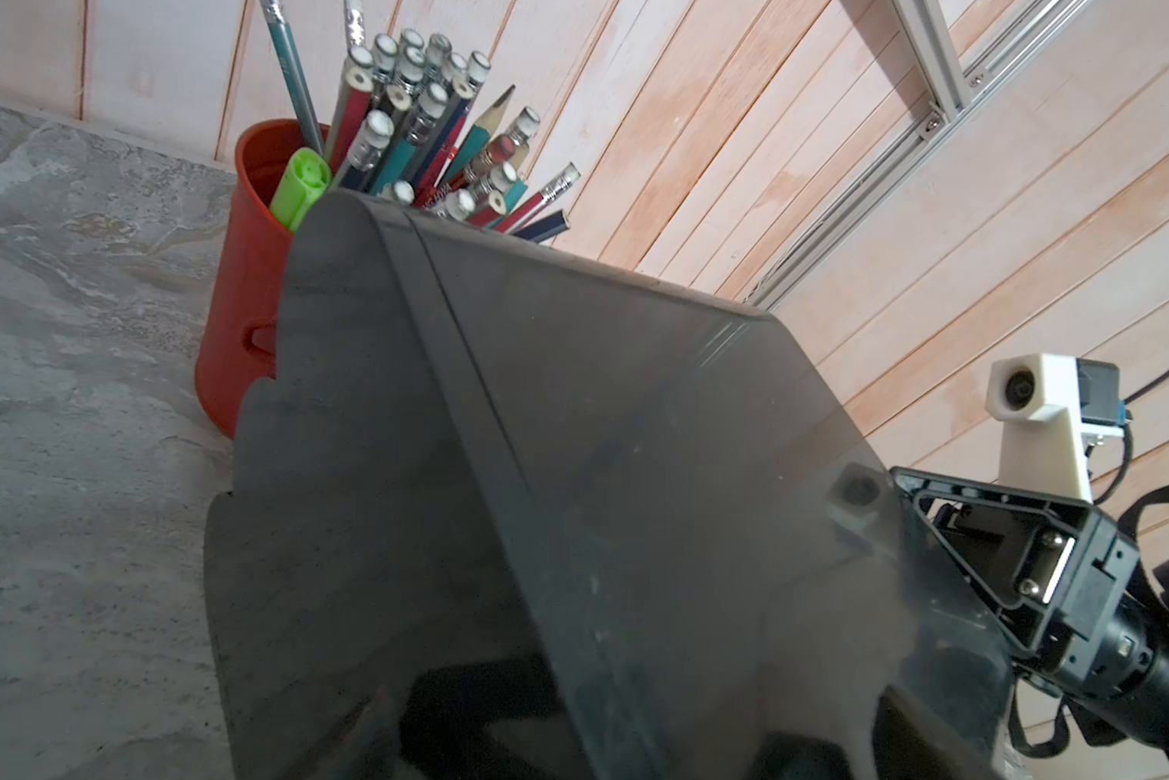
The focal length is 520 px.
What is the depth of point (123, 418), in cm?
21.7
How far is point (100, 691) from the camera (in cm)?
16.9
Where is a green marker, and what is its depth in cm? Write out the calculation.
Location: (305, 177)
Edge pixels: (276, 218), (320, 155)
Span in the image = sqrt((320 - 276)**2 + (218 - 155)**2) = 77 px
Actual span ~ 2.6 cm
Distance from the camera = focal length * actual span / span in the image = 520 * 2.6 / 77 = 17.6 cm
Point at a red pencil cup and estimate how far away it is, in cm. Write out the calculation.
Location: (239, 340)
Edge pixels: (226, 434), (268, 121)
Span in the image = sqrt((268 - 226)**2 + (434 - 121)**2) = 316 px
Actual span ~ 12.7 cm
Distance from the camera = focal length * actual span / span in the image = 520 * 12.7 / 316 = 20.9 cm
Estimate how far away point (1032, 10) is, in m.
0.594
